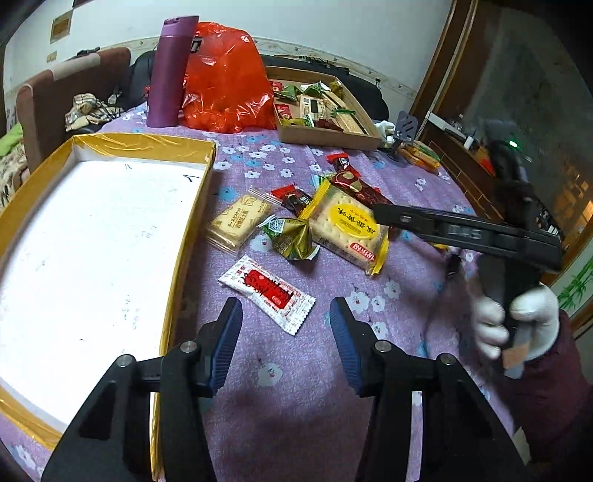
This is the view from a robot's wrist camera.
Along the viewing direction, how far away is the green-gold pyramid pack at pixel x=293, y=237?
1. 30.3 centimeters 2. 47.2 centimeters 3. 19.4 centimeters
3
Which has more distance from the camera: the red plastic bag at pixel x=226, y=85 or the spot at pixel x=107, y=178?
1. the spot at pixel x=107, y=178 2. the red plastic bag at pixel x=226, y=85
2
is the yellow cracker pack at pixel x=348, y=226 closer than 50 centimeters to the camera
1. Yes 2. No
1
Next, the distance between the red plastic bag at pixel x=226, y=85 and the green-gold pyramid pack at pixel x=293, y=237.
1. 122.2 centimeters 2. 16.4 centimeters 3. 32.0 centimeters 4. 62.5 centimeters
3
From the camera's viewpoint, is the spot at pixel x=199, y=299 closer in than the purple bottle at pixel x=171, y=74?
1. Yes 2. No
1
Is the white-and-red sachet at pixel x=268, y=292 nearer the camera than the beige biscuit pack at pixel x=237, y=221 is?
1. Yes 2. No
1
